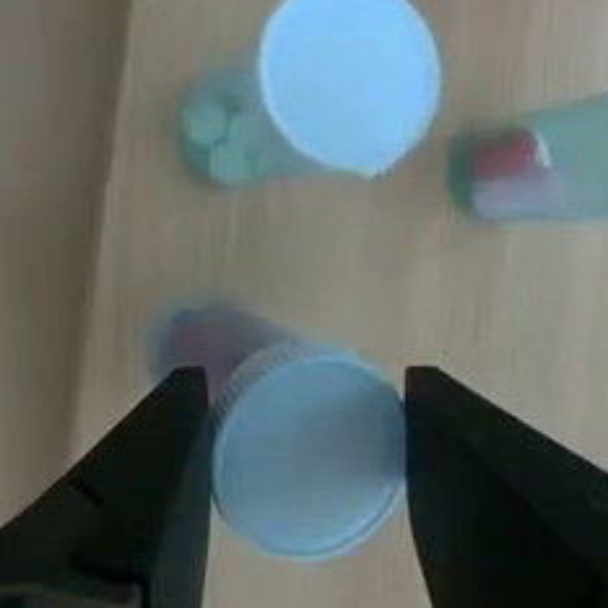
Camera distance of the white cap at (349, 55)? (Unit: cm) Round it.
The white cap at (349, 55) sits about 11 centimeters away.
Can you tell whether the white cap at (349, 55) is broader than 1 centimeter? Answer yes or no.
yes
